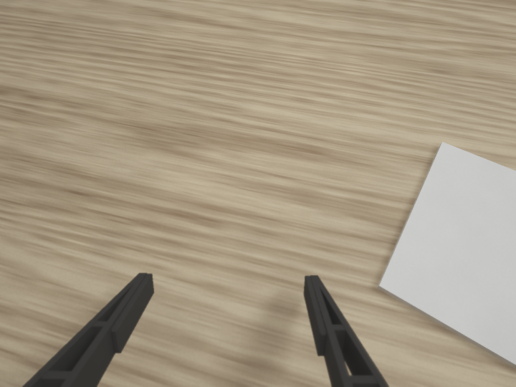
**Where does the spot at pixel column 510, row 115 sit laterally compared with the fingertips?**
right 15.1 centimeters

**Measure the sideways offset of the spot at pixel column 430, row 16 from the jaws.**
right 13.9 centimeters

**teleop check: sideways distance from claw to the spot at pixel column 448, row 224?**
right 9.2 centimeters

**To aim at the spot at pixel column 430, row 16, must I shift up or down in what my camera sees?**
up

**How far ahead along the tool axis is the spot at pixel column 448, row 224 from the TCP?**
2.3 centimeters

